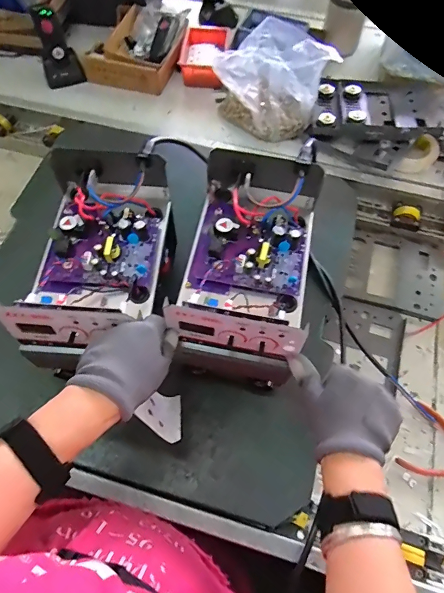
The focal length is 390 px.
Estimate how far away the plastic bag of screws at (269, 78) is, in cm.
71.6
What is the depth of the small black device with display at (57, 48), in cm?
82.3
